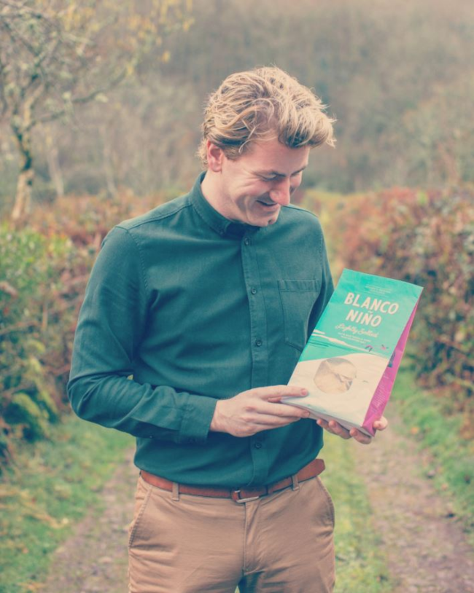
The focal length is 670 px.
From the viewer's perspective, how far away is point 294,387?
1.86m

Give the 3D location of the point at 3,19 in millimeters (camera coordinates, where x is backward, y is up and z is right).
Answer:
(-4160, 1726, -1454)

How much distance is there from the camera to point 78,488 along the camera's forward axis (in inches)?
204

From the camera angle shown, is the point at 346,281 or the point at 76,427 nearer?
the point at 346,281

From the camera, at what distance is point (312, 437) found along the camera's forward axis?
222cm

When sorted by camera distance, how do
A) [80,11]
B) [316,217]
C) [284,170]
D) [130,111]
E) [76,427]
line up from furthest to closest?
[130,111] → [80,11] → [76,427] → [316,217] → [284,170]

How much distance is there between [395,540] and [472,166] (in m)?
11.3

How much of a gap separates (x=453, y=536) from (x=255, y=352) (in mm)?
3166

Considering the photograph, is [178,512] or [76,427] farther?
[76,427]

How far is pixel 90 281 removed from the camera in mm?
2020

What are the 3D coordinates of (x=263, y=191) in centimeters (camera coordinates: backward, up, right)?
(-197, 31, 8)

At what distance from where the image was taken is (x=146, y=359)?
2.09m

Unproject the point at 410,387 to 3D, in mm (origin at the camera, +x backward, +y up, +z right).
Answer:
(-7172, -982, 1858)

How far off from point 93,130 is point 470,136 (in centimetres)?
1245

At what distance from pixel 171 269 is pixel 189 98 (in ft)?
90.3

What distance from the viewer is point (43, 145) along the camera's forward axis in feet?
62.3

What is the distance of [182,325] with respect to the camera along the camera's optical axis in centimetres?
203

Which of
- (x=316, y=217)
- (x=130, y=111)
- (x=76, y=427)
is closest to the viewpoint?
(x=316, y=217)

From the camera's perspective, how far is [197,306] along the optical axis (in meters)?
2.05

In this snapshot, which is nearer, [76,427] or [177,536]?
[177,536]

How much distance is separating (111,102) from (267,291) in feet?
63.3

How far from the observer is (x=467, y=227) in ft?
20.6

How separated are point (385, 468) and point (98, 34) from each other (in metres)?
8.42
